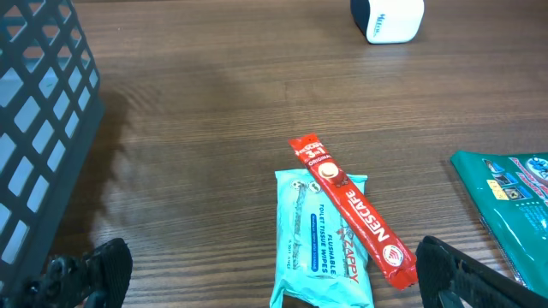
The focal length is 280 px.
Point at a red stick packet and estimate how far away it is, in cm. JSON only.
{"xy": [395, 259], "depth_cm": 19.8}
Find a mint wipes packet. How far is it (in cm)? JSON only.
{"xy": [322, 277], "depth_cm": 18.8}
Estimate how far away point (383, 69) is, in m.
0.408
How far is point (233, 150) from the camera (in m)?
0.301
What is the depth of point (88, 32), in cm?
44.8
